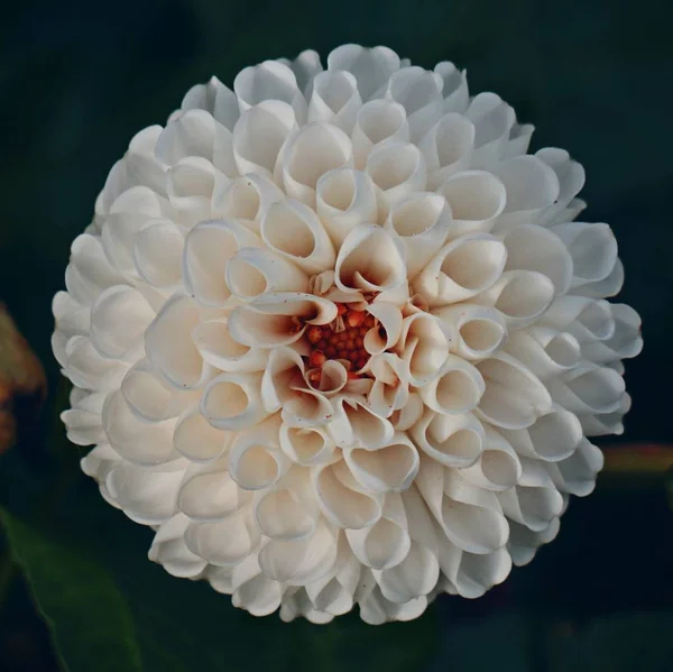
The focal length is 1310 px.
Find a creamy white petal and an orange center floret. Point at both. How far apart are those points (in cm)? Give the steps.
Creamy white petal: at (461, 269), depth ≈ 18.3 cm
Orange center floret: at (341, 339), depth ≈ 19.0 cm
Difference across the image ≈ 1.9 cm
Depth difference = 19.0 − 18.3 = 0.7 cm
Distance = √(difference across the image² + depth difference²) = √(1.9² + 0.7²) = 2.0 cm
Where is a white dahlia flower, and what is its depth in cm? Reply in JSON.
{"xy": [344, 337], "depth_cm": 18.9}
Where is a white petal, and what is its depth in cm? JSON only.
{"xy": [177, 343], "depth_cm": 18.2}
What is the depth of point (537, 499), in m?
0.193
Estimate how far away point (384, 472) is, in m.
0.182
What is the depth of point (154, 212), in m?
0.190
